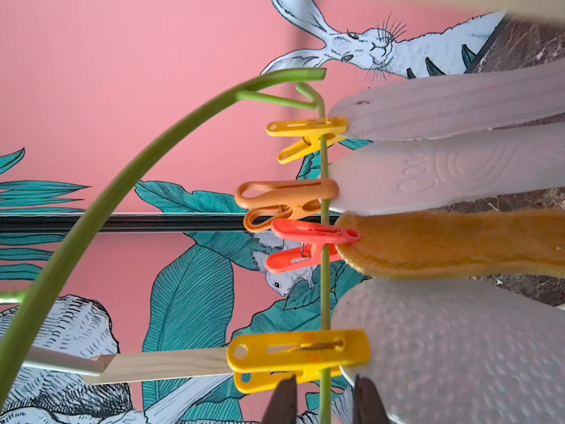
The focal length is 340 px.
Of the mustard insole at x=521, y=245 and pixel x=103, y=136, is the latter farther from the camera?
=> yes
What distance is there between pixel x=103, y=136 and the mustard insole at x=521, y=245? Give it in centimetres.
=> 65.5 cm
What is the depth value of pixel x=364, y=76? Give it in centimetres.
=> It's 49.6 cm away.
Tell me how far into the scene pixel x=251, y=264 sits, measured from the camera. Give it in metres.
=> About 0.892 m.
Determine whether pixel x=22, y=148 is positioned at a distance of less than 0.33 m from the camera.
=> no
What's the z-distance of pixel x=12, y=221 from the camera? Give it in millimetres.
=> About 876 mm from the camera.
